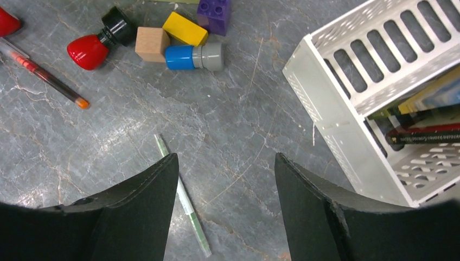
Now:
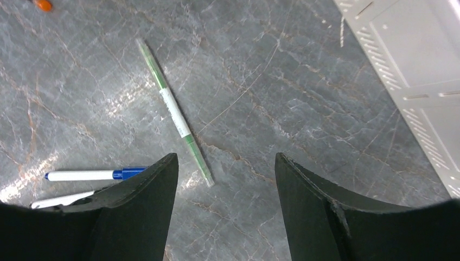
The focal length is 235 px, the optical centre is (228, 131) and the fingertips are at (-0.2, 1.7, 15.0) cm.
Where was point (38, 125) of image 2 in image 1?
[65, 199]
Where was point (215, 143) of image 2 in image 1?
[213, 219]
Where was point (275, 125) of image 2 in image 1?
[262, 206]
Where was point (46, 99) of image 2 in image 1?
[74, 177]
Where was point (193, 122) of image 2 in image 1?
[196, 201]
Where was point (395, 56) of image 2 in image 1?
[350, 161]
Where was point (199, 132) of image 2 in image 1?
[200, 209]
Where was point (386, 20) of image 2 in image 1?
[341, 139]
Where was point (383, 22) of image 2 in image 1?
[340, 138]
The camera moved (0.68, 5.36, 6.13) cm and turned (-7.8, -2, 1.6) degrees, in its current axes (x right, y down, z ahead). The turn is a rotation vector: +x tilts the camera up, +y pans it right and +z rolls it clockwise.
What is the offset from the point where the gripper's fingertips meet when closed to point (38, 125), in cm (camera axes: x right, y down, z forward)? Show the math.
Same point in image 1: (65, 199)
Lens distortion: small
Without the rotation = (65, 199) rotated by (7.8, 2, -1.6) degrees = (83, 168)
Shift in x = 83 − 38 = 45 px
Pixels from centre = 83 − 228 = -145 px
Depth = (focal length × move right − pixels from centre × move ahead) ÷ shift = (235 × 0.68 − (-145) × 6.13) ÷ 45 = (159.8 − (-888.85)) ÷ 45 = 1048.65 ÷ 45 = 23.3 cm
Right of the camera ≈ -19.1 cm
Down from the camera ≈ -0.5 cm
From the fingertips = (right, down, depth) − fingertips = (-19.1, -0.5, 23.3) − (-0.2, 1.7, 15.0) = (-18.9, -2.2, 8.3) cm
Between the fingers? no
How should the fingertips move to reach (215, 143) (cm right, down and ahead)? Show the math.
Same point in image 1: (213, 219)
Lens distortion: small
Without the rotation = (213, 219) rotated by (7.8, 2, -1.6) degrees = (224, 184)
Shift in y = 184 − 143 = 41 px
Pixels from centre = 184 − 131 = 53 px
Depth = (focal length × move down − pixels from centre × move ahead) ÷ shift = (235 × 5.36 − 53 × 6.13) ÷ 41 = (1259.6 − 324.89) ÷ 41 = 934.71 ÷ 41 = 22.8 cm
Right of the camera = (x − centre x) × depth ÷ focal length = (215 − 228) × 22.8 ÷ 235 = -1.3 cm
Down from the camera = (y − centre y) × depth ÷ focal length = (143 − 131) × 22.8 ÷ 235 = 1.2 cm
From the fingertips = (right, down, depth) − fingertips = (-1.3, 1.2, 22.8) − (-0.2, 1.7, 15.0) = (-1.1, -0.5, 7.8) cm
Between the fingers? no
